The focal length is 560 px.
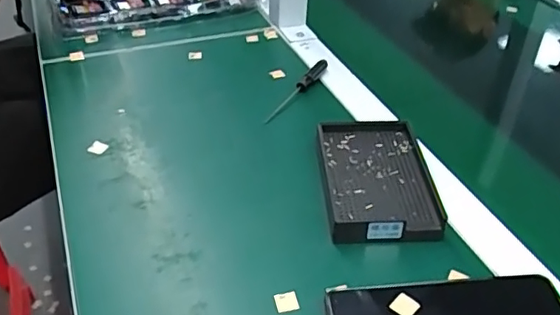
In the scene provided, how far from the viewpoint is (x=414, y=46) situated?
1.651m

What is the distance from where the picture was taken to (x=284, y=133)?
1.879 feet

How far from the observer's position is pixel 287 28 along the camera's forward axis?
75.6 cm

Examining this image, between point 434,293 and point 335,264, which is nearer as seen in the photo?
point 434,293

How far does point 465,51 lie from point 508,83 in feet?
2.319

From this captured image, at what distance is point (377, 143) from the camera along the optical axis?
1.734 ft

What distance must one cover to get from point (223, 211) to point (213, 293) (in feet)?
0.278

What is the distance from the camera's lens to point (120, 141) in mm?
548

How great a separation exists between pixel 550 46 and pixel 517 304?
681 mm

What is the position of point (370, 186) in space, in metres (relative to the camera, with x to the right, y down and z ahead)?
(0.078, 0.025, 0.482)

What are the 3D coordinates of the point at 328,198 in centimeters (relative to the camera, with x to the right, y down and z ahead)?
(4.1, 3.5, 47.7)

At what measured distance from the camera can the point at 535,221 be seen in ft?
3.292

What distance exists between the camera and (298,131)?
572mm

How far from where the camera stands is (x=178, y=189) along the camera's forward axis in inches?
19.43

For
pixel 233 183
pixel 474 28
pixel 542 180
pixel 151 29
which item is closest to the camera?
pixel 233 183

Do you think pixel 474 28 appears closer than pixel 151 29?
No

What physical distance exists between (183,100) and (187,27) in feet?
0.617

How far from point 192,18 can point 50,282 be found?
826 mm

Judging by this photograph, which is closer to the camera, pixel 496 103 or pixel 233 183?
pixel 233 183

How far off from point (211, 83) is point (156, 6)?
0.184 m

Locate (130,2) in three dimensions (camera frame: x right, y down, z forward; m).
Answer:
(-0.203, -0.210, 0.761)

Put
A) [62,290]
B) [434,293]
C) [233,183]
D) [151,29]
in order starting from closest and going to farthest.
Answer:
[434,293]
[233,183]
[151,29]
[62,290]

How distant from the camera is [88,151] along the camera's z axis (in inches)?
21.12
